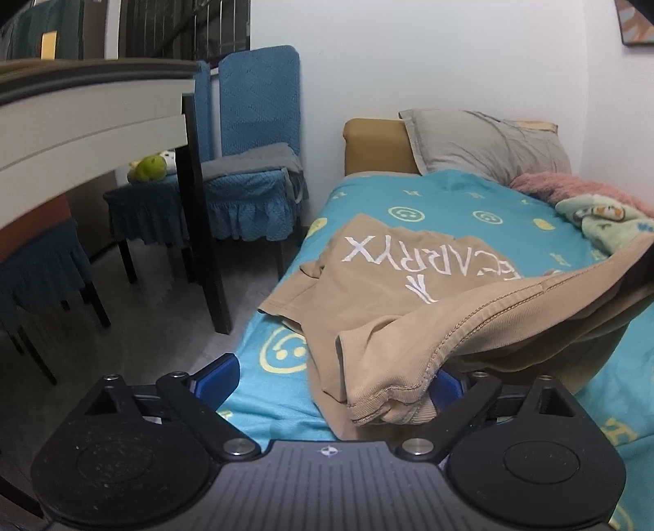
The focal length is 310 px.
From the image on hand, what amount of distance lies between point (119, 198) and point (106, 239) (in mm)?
660

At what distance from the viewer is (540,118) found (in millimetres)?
919

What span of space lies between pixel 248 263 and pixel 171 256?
0.423m

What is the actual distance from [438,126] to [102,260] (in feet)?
5.664

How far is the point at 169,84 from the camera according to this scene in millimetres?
448

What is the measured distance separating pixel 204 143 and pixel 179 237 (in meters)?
0.489

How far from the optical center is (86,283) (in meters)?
0.772

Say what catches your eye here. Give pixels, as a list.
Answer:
- white table (82,123)

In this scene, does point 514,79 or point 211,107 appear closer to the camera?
point 514,79

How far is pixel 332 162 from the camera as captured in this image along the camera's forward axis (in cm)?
121.3

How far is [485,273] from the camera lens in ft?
1.023

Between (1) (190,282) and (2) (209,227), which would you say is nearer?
(2) (209,227)

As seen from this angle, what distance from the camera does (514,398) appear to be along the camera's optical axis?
0.080 metres

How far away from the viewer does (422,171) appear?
928mm

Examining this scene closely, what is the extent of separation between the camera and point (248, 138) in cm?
114.7

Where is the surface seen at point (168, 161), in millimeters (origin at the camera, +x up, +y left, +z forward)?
(482, 635, 1003)

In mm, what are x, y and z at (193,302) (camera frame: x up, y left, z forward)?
(-66, 499, 1036)
